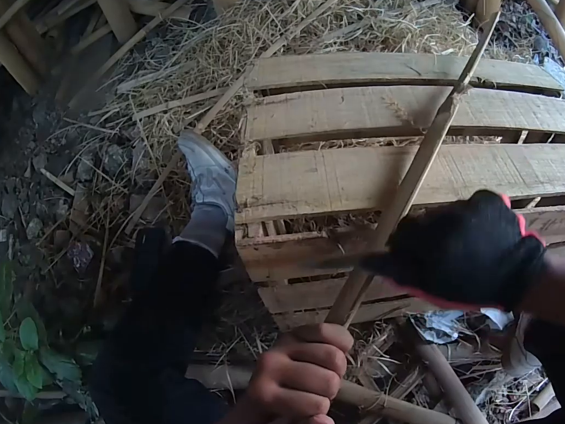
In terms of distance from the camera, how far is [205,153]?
0.75 m

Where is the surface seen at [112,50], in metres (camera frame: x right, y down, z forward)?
(-0.700, -0.630, 1.088)

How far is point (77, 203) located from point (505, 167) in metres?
1.03

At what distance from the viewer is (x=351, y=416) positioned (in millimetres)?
592

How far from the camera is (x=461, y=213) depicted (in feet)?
0.75

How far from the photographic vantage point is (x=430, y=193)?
33.6 centimetres

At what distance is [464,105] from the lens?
413 mm

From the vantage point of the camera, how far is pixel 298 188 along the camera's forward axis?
358 mm

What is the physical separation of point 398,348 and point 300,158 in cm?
41.9

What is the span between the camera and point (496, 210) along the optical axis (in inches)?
8.81

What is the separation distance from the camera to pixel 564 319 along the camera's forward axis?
18.7 centimetres

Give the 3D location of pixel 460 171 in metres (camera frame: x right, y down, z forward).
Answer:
(0.205, -0.051, 0.350)

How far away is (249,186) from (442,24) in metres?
0.96

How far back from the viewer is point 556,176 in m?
0.33

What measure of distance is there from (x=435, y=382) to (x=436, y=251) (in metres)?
0.47

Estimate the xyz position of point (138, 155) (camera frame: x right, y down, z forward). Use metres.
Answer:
(-0.419, -0.164, 0.889)

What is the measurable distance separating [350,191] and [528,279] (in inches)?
7.86
